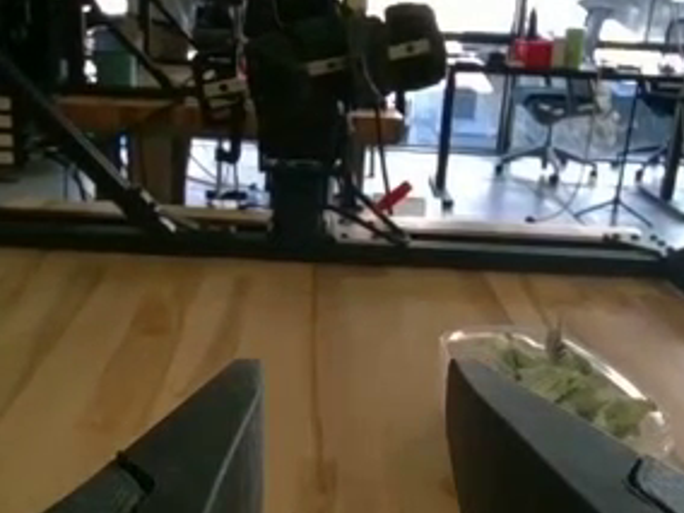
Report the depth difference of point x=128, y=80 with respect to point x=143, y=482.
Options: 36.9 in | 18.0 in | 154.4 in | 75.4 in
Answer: 75.4 in
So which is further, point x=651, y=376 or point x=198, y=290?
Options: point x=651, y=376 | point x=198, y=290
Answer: point x=198, y=290
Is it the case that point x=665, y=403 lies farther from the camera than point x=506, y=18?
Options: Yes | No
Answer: No
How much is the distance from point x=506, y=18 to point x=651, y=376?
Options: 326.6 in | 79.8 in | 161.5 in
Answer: 161.5 in
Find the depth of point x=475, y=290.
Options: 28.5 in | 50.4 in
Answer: 28.5 in
